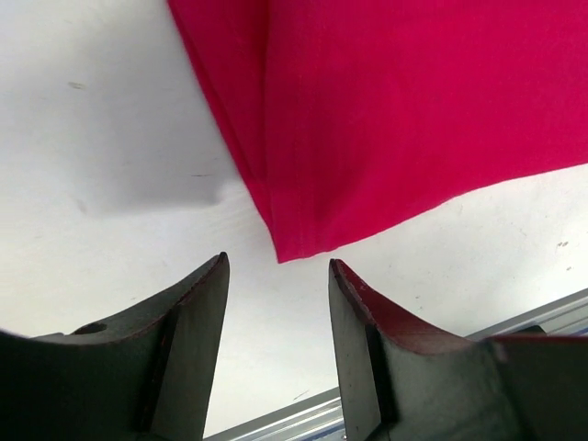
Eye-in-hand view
- Determine the distance from the surface at <274, 137> to the surface at <84, 34>. I need it in m.
= 0.075
- Find the distance between the surface at <274, 137> and the camera. I need it in m.
= 0.153
- From where this photo was taken, how far away is the surface at <98, 58>, in m?
= 0.123
